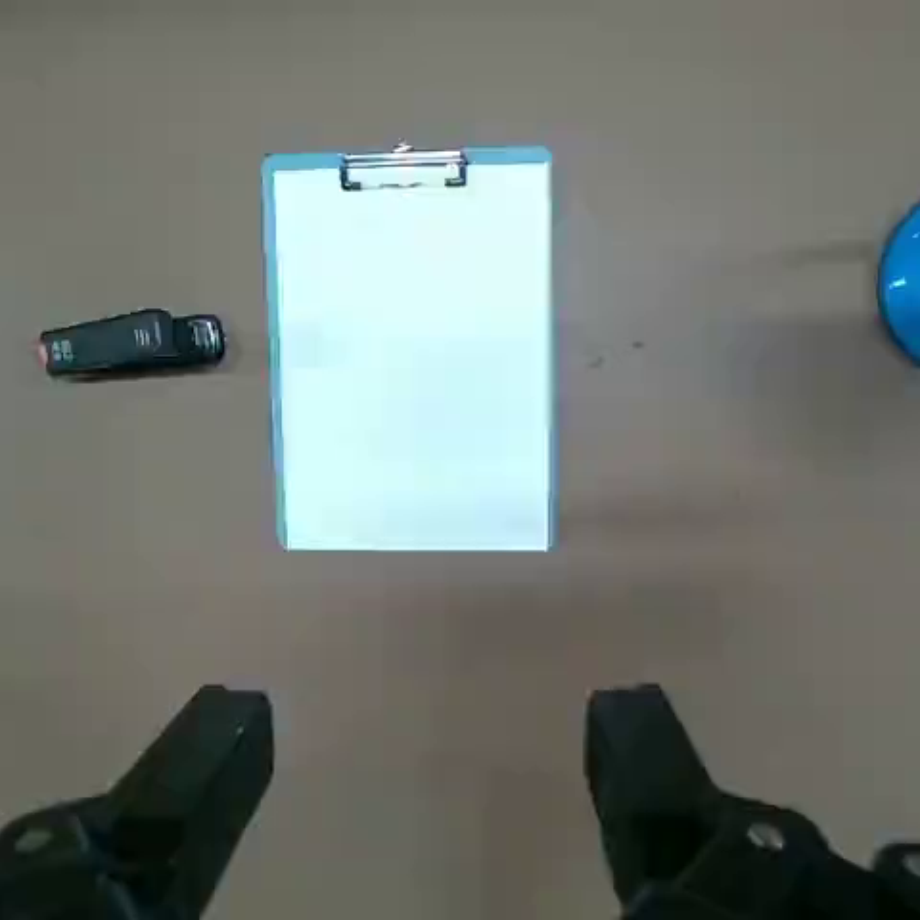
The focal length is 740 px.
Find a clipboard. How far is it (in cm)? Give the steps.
Pixel: (275, 326)
Opposite edges: (406, 148), (414, 550)
Span in the image = sqrt((414 - 406)**2 + (550 - 148)**2) = 402 px
Actual span ~ 30.9 cm
Distance = focal length * actual span / span in the image = 740 * 30.9 / 402 = 56.9 cm
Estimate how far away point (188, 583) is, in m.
0.61
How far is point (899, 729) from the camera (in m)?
0.59
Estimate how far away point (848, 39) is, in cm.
52.8
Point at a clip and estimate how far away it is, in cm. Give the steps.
Pixel: (403, 171)
Opposite edges: (339, 170), (466, 165)
Span in the image = sqrt((466 - 339)**2 + (170 - 165)**2) = 127 px
Actual span ~ 9.6 cm
Distance = focal length * actual span / span in the image = 740 * 9.6 / 127 = 55.9 cm
